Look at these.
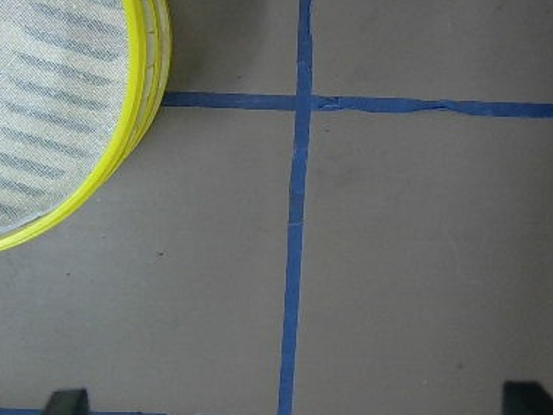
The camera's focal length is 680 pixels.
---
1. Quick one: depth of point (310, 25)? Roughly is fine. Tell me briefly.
The image puts point (310, 25) at a depth of 17 in.
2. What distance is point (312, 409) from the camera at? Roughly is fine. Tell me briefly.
The depth of point (312, 409) is 20 in.
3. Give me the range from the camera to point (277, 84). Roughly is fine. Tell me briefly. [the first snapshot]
The depth of point (277, 84) is 17 in.
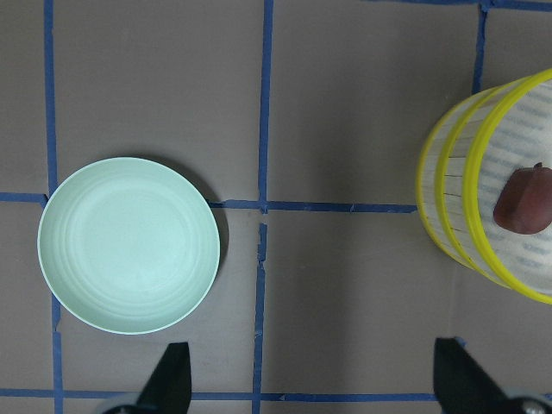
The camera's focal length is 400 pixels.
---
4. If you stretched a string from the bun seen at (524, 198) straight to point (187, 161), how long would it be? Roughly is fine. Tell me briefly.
The bun seen at (524, 198) and point (187, 161) are 14 in apart.
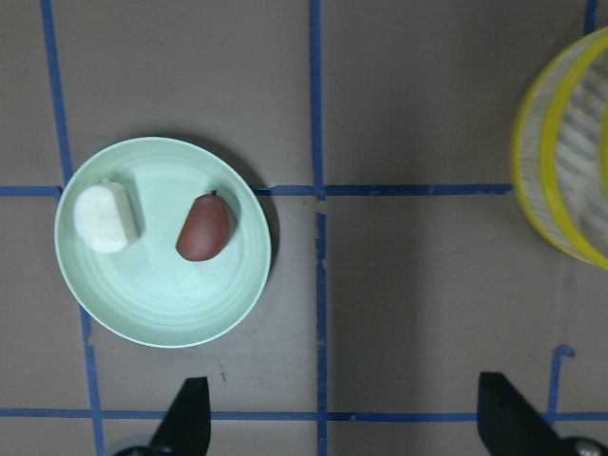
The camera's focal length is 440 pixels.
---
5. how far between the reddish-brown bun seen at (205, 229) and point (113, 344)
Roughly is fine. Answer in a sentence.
The real-world distance between the reddish-brown bun seen at (205, 229) and point (113, 344) is approximately 7 in.
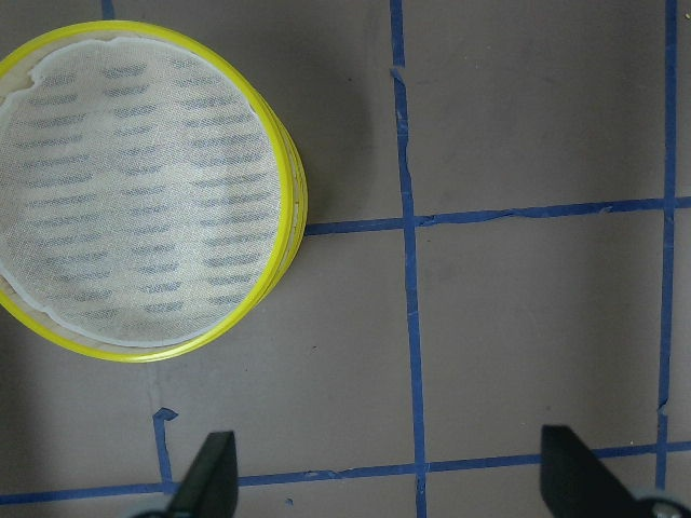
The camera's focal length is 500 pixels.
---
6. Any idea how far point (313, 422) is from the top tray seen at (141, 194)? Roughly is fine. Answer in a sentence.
The Euclidean distance from point (313, 422) to the top tray seen at (141, 194) measures 10 in.
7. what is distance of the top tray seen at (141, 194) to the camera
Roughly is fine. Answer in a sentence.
The camera's distance to the top tray seen at (141, 194) comes out to 14 in.
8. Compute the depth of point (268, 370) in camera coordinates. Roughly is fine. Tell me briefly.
From the lens, point (268, 370) is about 18 in away.
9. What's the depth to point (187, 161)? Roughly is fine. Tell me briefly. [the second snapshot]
The range from the camera to point (187, 161) is 19 in.
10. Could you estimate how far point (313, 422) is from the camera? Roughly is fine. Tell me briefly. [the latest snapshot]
The distance between the lens and point (313, 422) is 19 in.
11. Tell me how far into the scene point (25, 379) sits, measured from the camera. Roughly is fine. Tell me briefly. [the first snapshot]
In camera coordinates, point (25, 379) has a depth of 20 in.
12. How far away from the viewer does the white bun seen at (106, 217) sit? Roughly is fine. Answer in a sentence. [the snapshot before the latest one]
From where the picture was taken, the white bun seen at (106, 217) is about 16 in away.
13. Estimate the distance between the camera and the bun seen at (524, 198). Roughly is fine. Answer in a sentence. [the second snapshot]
The estimated depth of the bun seen at (524, 198) from the camera is 14 in.
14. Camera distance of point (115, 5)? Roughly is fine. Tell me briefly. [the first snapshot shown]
Point (115, 5) sits 13 in from the camera.
